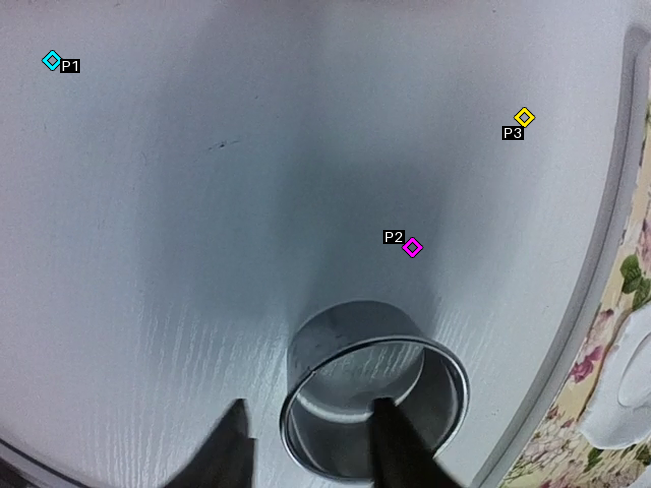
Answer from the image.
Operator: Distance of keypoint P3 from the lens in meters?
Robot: 0.112
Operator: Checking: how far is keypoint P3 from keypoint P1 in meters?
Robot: 0.187
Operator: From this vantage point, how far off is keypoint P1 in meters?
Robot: 0.098
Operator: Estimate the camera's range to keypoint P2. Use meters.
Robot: 0.120
